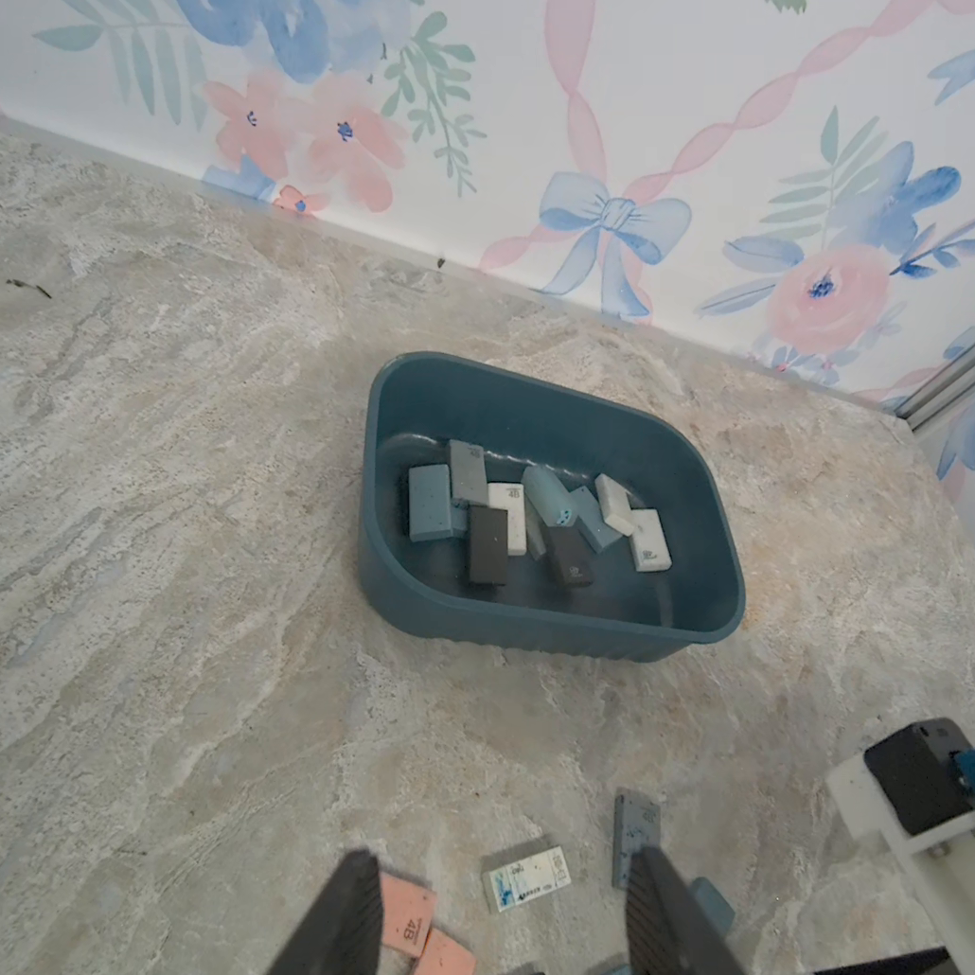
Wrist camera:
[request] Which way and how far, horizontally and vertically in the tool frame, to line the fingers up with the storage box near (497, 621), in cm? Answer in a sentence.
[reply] To center the storage box near (497, 621) on the tool axis, the gripper moves 0.6 cm to the left and 10.7 cm down.
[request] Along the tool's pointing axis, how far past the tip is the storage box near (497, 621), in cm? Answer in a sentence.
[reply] The gripper's remaining advance to be level with the storage box near (497, 621) is 20.6 cm.
